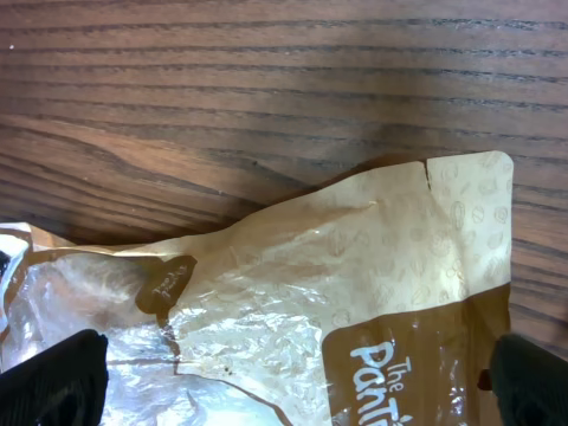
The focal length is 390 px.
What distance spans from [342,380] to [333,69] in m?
0.102

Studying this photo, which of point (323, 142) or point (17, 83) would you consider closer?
point (323, 142)

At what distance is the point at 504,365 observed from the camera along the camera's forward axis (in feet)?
0.281

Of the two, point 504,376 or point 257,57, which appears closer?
point 504,376

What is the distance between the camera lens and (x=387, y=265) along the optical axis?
117 millimetres

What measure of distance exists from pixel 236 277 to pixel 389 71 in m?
0.080

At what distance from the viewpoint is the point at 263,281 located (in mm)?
120

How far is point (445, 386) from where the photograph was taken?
12.3 cm

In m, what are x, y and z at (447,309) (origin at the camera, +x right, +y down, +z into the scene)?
(0.052, 0.030, 0.118)

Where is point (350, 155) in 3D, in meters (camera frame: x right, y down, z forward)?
(0.022, -0.019, 0.126)

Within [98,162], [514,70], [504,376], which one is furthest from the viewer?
[98,162]

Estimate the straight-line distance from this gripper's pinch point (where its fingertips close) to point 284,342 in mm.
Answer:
31

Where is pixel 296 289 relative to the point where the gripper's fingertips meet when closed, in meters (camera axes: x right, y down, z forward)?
(-0.002, -0.011, 0.025)

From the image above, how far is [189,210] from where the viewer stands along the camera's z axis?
0.150m

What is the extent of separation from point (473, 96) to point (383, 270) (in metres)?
0.059

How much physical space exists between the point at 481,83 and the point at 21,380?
0.430 ft

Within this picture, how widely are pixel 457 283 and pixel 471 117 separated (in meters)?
0.051

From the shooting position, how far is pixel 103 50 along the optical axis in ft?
0.467

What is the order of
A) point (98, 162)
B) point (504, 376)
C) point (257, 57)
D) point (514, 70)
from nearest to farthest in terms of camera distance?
point (504, 376)
point (514, 70)
point (257, 57)
point (98, 162)

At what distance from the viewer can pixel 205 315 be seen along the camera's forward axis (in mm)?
123

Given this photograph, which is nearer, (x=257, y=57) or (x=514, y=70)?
(x=514, y=70)

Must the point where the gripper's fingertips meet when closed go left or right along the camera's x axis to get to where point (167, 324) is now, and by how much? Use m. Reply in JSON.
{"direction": "left", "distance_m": 0.043}

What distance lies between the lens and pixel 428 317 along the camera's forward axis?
0.387 ft

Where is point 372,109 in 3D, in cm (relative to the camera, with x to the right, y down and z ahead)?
(2.8, -3.3, 12.0)

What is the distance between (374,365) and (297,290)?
3.6cm

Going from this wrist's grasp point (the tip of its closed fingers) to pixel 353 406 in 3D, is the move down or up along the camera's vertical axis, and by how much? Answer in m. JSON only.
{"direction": "down", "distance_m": 0.031}

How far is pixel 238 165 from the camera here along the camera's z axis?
139mm
